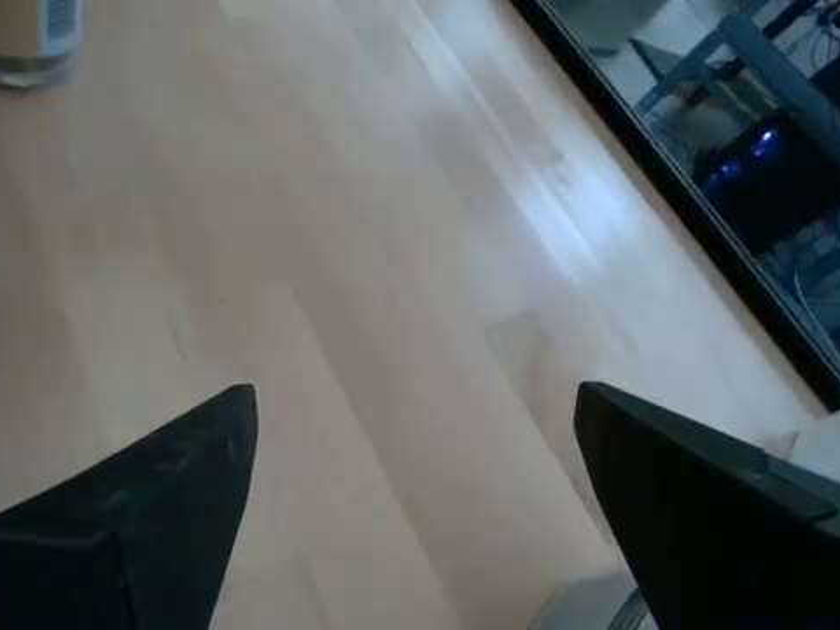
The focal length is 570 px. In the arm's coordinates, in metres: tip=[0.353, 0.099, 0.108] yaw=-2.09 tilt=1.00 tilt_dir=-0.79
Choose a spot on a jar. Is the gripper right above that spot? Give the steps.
Jar: pixel (9, 41)
Where the gripper would land: (271, 540)
Gap right in the picture ≈ -0.136 m
Gap up in the picture ≈ 0.178 m
Picture right, in the arm's axes = (cos(yaw), sin(yaw)) = (cos(-2.09), sin(-2.09)) = (-0.496, -0.868)
Picture up, in the arm's axes = (-sin(yaw), cos(yaw)) = (0.868, -0.496)
Move = gap right × picture right + gap up × picture up = -0.136 × (-0.496, -0.868) + 0.178 × (0.868, -0.496) = (0.222, 0.030) m
Target = tip + move = (0.353, 0.099) + (0.222, 0.030) = (0.575, 0.129) m
Length of the move = √(0.222² + 0.030²) = 0.224 m
Lined up (within 0.02 m)? 0.224 ≥ 0.02, so no
